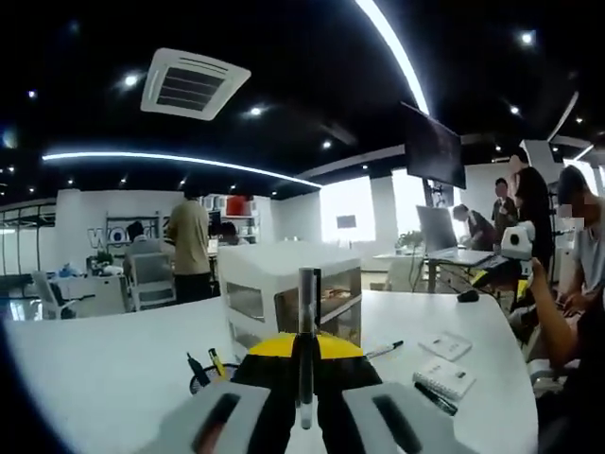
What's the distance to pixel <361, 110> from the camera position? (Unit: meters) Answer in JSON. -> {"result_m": 2.5}
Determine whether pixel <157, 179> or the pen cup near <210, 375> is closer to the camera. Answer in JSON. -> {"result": "pen cup near <210, 375>"}
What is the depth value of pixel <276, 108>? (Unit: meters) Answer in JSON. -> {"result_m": 2.4}
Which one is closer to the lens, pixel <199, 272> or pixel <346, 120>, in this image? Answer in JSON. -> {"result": "pixel <199, 272>"}
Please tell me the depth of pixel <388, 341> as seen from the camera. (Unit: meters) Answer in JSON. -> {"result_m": 0.4}
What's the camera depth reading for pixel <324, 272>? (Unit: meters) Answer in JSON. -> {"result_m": 0.3}
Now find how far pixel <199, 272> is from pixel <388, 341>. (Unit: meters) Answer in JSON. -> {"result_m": 1.6}
